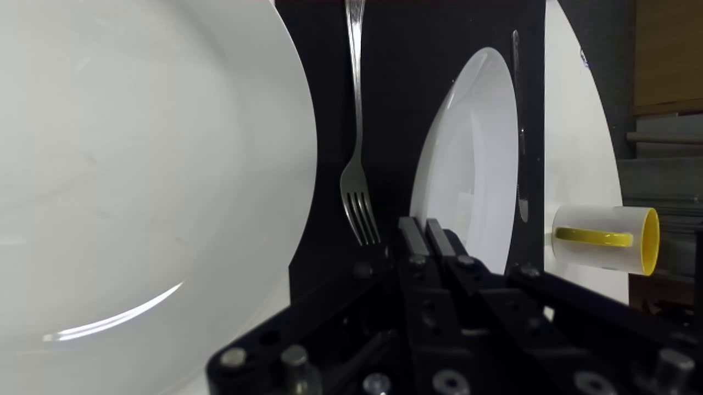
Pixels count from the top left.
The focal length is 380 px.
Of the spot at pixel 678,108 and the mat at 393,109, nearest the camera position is the mat at 393,109.
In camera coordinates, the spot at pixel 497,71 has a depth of 24.6cm.
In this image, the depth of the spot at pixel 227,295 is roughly 19.4cm.
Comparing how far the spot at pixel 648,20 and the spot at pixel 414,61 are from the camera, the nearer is the spot at pixel 414,61.
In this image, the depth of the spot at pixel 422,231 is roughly 16.1cm.
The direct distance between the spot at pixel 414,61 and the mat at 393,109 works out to 4.9cm.
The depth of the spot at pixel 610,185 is 63.9cm.
